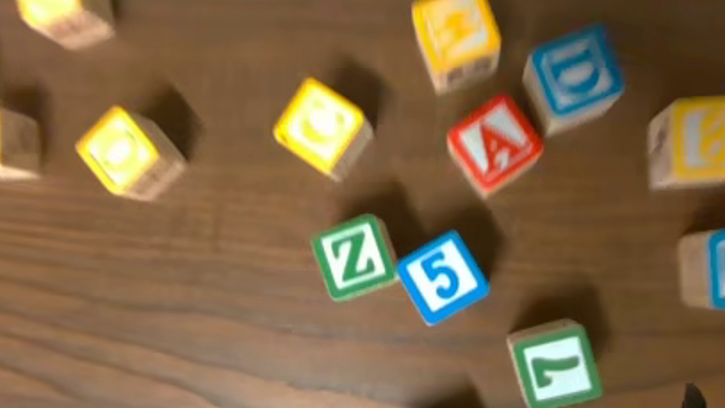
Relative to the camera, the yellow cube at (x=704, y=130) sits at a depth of 22.8 cm.
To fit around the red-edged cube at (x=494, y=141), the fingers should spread 3.2 cm.
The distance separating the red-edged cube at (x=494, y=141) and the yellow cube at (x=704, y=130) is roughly 8.2 cm.
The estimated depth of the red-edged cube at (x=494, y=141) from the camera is 23.9 cm.
